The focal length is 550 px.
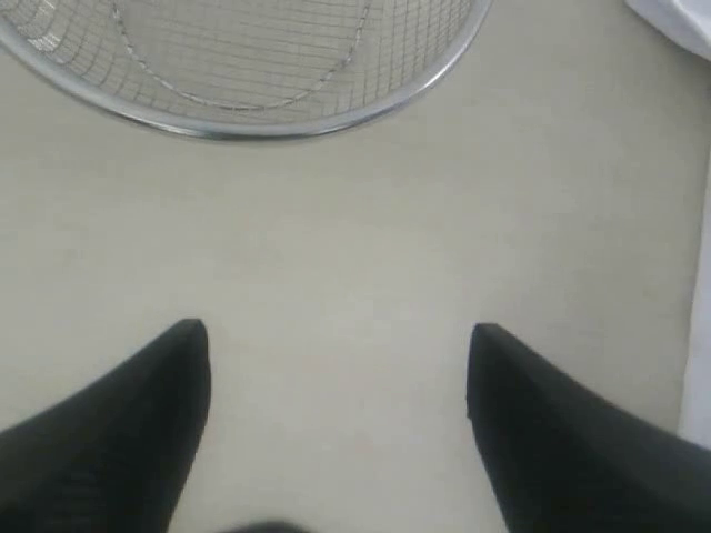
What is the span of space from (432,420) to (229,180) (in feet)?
0.414

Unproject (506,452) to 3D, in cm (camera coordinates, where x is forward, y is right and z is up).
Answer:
(9.9, 2.7, -3.8)

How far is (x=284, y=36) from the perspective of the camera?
0.251m

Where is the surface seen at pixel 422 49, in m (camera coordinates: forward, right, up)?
(0.261, 0.033, 0.091)

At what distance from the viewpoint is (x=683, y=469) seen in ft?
0.208

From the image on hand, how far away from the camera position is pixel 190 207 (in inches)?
8.77

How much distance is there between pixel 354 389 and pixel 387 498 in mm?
39

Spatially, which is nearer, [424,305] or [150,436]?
[150,436]

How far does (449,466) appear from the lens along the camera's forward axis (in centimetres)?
20.3

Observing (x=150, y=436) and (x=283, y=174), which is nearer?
(x=150, y=436)

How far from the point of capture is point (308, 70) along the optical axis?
9.69 inches

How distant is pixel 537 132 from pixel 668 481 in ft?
0.725

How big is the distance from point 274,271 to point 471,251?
84mm

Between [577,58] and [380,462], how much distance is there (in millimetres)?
218

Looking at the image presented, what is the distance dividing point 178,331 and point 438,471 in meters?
0.134

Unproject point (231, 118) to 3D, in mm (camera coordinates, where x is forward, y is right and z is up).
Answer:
(229, -51, 52)

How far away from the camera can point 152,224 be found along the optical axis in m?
0.218

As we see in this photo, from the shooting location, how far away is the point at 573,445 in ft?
0.241

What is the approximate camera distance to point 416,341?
21.7 cm

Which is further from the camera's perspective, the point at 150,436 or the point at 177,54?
the point at 177,54

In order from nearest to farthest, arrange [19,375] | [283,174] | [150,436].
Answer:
[150,436] → [19,375] → [283,174]

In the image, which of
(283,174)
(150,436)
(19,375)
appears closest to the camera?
(150,436)

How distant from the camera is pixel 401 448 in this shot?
0.666 ft
